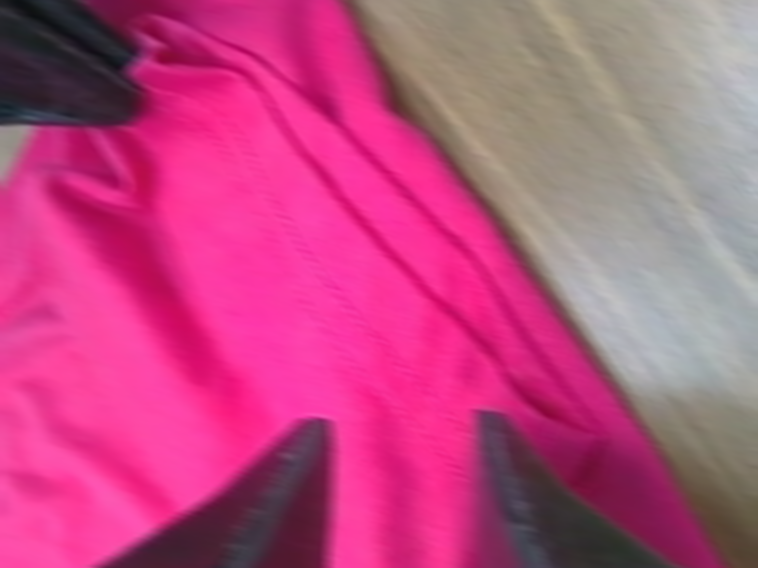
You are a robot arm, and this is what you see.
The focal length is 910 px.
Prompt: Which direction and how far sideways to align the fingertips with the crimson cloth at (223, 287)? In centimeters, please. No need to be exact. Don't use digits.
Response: four centimetres to the left

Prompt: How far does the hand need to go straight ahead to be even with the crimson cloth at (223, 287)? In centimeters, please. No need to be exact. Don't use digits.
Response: six centimetres

